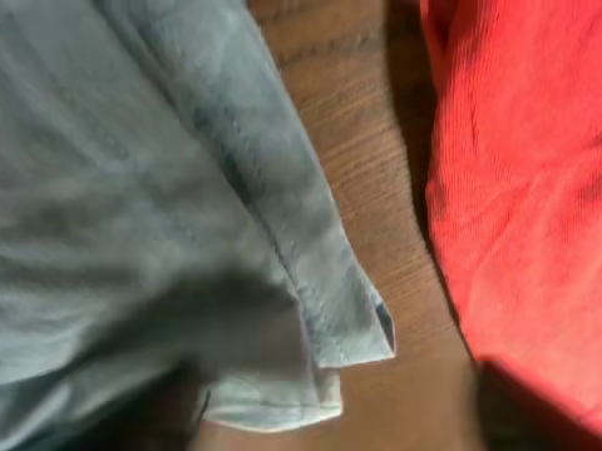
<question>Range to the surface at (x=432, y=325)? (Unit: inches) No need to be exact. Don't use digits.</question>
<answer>six inches</answer>
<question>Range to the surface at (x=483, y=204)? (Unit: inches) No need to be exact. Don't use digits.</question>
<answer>five inches</answer>
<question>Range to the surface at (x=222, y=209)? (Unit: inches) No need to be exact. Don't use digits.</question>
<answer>four inches</answer>
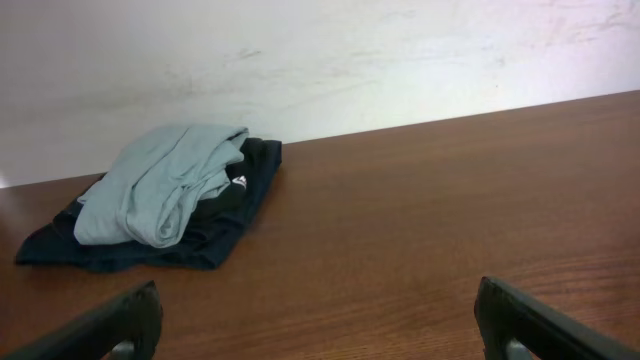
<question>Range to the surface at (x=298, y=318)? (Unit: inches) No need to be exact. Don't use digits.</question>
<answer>eleven inches</answer>
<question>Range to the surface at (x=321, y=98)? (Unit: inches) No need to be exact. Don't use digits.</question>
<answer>twenty-three inches</answer>
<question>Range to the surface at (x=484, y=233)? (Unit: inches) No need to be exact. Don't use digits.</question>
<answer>fourteen inches</answer>
